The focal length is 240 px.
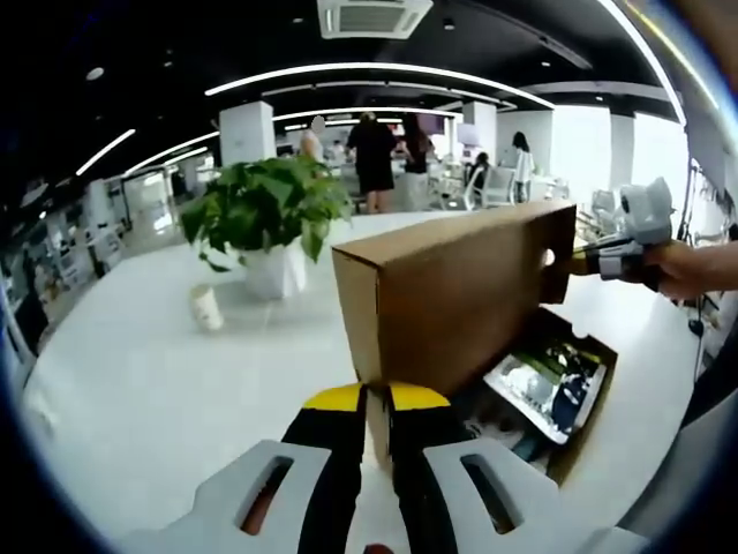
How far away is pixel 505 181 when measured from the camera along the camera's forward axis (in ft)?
8.930

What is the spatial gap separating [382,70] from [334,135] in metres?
2.020

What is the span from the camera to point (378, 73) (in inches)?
147.29

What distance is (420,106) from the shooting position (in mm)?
5282

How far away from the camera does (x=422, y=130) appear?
8.455 feet

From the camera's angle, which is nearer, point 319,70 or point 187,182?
point 319,70

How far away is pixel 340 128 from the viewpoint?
5101mm

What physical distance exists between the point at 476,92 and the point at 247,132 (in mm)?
5379

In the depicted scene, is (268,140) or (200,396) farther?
(268,140)

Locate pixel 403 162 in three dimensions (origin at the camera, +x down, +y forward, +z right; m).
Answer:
(-1.485, 2.934, 0.338)

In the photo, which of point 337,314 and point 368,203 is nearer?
point 337,314

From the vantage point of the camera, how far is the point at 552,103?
3497mm

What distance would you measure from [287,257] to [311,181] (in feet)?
0.526

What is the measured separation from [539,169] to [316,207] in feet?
16.408

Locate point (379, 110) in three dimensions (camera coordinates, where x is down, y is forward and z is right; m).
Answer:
(-4.202, 5.171, 0.073)

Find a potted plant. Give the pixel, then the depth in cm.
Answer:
[263, 214], 37.4 cm

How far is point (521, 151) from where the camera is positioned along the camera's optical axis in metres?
2.686

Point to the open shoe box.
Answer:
[577,446]

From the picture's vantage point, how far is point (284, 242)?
0.432 m
